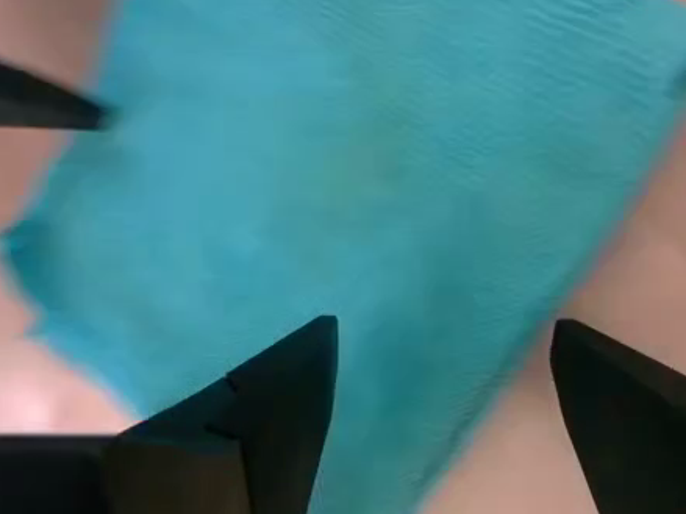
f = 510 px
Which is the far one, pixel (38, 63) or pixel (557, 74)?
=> pixel (38, 63)
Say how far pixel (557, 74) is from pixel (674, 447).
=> approximately 3.0 in
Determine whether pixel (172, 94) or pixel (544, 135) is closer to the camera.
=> pixel (544, 135)
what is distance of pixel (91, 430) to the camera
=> approximately 7.8 in
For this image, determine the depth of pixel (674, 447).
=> approximately 2.4 in
